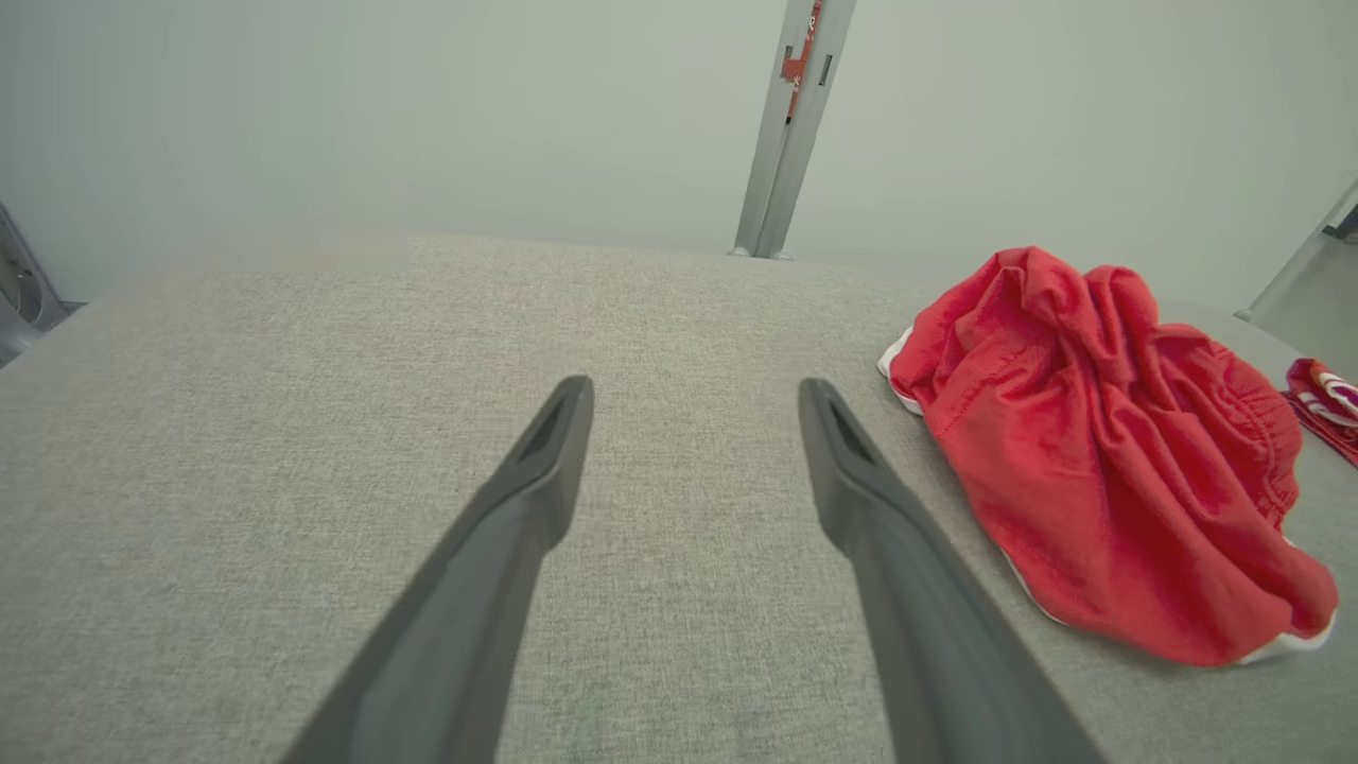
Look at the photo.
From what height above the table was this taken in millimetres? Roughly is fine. 189 mm.
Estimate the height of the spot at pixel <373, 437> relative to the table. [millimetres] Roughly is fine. 0 mm.
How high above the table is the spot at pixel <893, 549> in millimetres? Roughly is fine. 131 mm.
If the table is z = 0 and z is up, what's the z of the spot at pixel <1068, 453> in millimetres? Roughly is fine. 50 mm.
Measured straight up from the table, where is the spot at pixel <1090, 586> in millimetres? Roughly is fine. 19 mm.
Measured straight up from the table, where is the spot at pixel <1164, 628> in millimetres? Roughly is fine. 16 mm.
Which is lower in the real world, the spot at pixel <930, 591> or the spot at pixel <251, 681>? The spot at pixel <251, 681>.
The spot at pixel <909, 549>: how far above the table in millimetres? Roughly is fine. 132 mm.
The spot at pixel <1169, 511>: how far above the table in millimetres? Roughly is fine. 51 mm.
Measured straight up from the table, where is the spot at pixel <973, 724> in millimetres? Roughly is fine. 134 mm.
